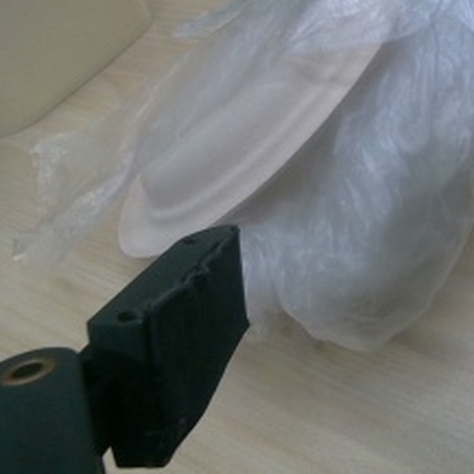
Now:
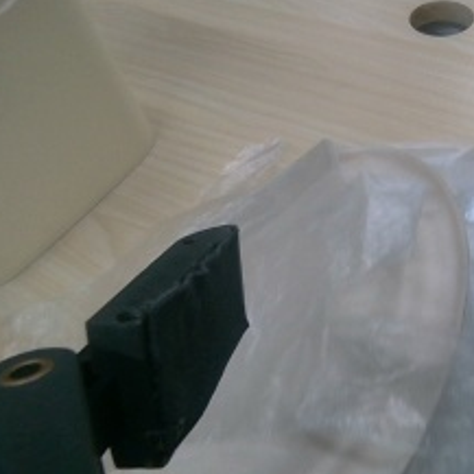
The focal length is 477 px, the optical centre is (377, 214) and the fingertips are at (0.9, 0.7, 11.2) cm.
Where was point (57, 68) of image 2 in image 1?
out of view
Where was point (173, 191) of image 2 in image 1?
[169, 52]
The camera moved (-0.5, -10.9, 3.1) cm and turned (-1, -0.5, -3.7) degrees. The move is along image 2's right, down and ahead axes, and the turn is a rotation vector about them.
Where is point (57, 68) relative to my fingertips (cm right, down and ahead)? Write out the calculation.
Match in image 1: out of view, so can't triangulate
Estimated depth ≈ 23.3 cm
Right of the camera ≈ -15.8 cm
Down from the camera ≈ -7.2 cm
Offset = (right, down, depth) - fingertips = (-15.8, -7.2, 23.3) - (0.9, 0.7, 11.2) = (-16.7, -7.9, 12.1) cm
Is that point where the fingertips would close? no
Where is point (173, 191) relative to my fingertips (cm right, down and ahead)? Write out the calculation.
Match in image 1: (169, 52)
Lens distortion: small
With the camera's turn undone = (169, 52) rotated by (1, 0.5, 3.7) degrees = (184, 30)
Disparity in y = 30 - 191 = -161 px
Pixels from centre = 30 - 214 = -184 px
Depth = (focal length × move down - pixels from centre × move ahead) / disparity = (477 × (-10.9) - (-184) × 3.1) / (-161) = (-5199.3 - (-570.4)) / (-161) = -4628.9 / (-161) = 28.8 cm
Right of the camera = (x - centre x) × depth / focal length = (173 - 377) × 28.8 / 477 = -12.3 cm
Down from the camera = (y - centre y) × depth / focal length = (191 - 214) × 28.8 / 477 = -1.4 cm
Offset = (right, down, depth) - fingertips = (-12.3, -1.4, 28.8) - (0.9, 0.7, 11.2) = (-13.2, -2.1, 17.6) cm
Is that point where the fingertips would close? no
